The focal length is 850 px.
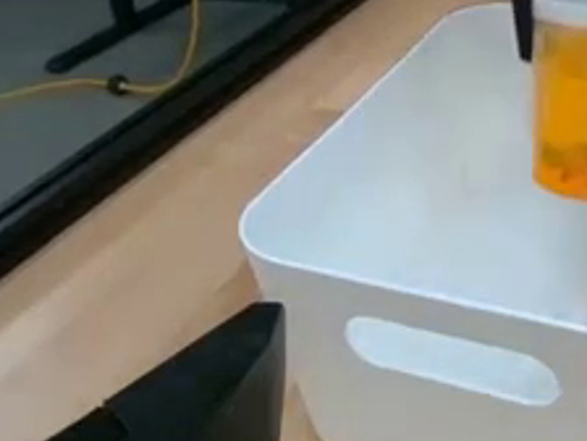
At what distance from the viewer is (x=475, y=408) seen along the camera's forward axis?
0.222 m

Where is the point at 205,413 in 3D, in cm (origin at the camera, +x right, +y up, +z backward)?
(-0.7, -1.7, -7.5)

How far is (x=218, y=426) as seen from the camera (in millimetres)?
74

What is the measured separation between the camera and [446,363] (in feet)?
0.757

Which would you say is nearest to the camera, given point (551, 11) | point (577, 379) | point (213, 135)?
point (577, 379)

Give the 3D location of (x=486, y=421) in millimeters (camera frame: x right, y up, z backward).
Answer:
(52, -53, -224)

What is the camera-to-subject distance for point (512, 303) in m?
0.318

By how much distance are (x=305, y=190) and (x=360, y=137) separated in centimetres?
3.8

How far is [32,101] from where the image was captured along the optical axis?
2.755 m

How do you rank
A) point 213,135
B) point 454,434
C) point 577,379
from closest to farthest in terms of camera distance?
1. point 577,379
2. point 454,434
3. point 213,135

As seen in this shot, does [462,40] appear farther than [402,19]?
No

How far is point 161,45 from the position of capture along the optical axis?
3000 millimetres

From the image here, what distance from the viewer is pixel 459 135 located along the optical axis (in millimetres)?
372

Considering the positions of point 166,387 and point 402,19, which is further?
point 402,19

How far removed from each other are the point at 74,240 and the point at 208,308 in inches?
3.73

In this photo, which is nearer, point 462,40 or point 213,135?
point 462,40

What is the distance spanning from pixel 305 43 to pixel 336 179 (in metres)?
0.311

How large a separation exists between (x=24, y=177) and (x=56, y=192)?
198.7 centimetres

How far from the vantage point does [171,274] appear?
37.4cm

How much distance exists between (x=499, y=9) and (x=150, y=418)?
0.317 meters

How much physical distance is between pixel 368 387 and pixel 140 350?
12.3cm

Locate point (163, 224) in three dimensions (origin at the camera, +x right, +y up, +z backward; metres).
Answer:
(-0.060, -0.002, -0.410)

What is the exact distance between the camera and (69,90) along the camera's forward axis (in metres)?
2.774
